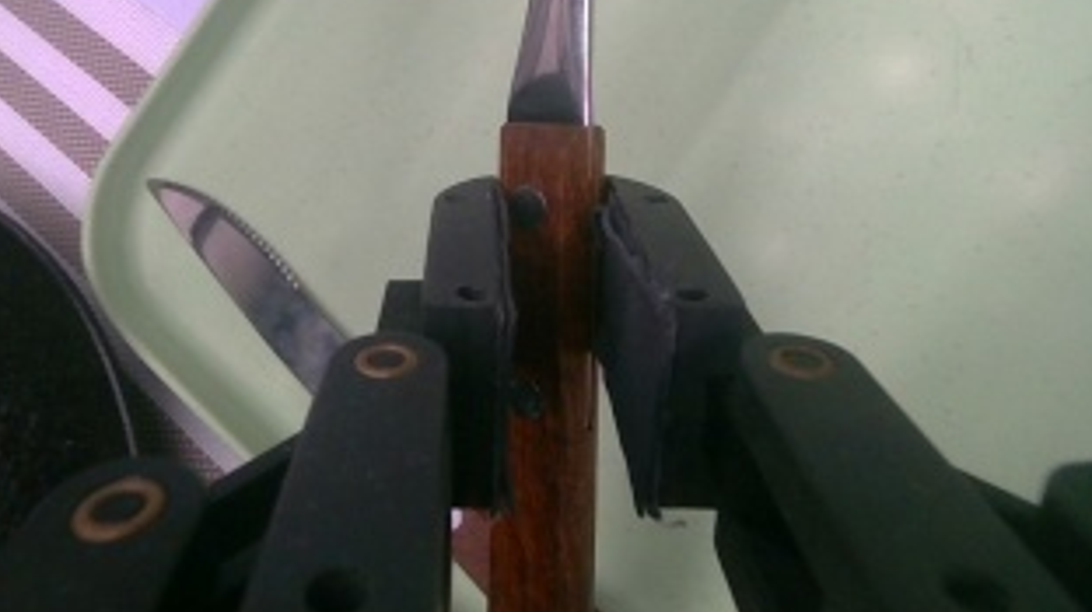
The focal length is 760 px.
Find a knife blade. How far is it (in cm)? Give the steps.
Location: (243, 278)
Edges: (226, 292), (273, 251)
Size in pixels = √((273 - 226)² + (292 - 251)²) = 62 px
Physical size ≈ 1.6 cm
Distance from the camera = focal length × physical size / size in pixels = 760 × 1.6 / 62 = 19.6 cm
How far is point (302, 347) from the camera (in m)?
0.182
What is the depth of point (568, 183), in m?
0.093
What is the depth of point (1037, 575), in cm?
4.6
